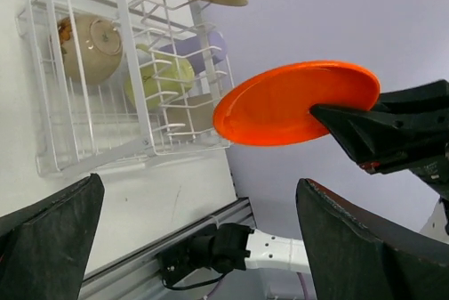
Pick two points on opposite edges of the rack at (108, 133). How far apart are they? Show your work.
True size: about 26.1 cm
Edge pixels: (32, 58), (209, 32)
Apparent size = sqrt((209 - 32)^2 + (58 - 32)^2) = 179 px
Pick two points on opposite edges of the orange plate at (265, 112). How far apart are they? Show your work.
True size: about 14.4 cm
Edge pixels: (214, 120), (379, 85)
Apparent size = sqrt((379 - 214)^2 + (120 - 85)^2) = 169 px
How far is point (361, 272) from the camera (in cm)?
8.5
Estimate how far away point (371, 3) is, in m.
0.77
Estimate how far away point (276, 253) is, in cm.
62.8
